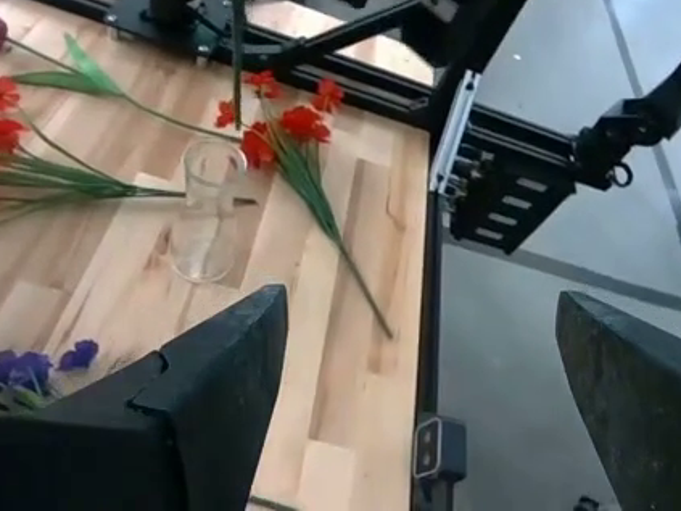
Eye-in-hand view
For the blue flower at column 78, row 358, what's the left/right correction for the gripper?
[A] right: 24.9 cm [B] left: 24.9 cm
B

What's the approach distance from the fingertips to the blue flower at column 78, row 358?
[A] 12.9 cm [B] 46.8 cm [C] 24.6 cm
C

